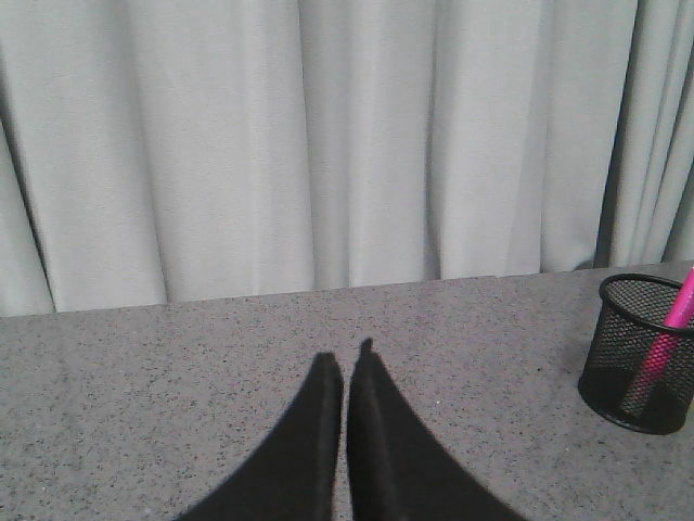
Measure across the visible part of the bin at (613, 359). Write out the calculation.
Actual size: about 12.3 cm
Edges: (627, 428), (660, 278)
Size in pixels = sqrt((660 - 627)^2 + (428 - 278)^2) = 154 px
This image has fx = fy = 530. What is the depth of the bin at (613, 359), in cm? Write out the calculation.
Distance from the camera = focal length * actual size / size in pixels = 530 * 12.3 / 154 = 42.3 cm
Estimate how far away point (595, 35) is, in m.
0.586
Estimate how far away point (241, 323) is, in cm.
53.0
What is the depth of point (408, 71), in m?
0.538
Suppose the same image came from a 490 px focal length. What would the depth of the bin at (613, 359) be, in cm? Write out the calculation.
Distance from the camera = focal length * actual size / size in pixels = 490 * 12.3 / 154 = 39.1 cm
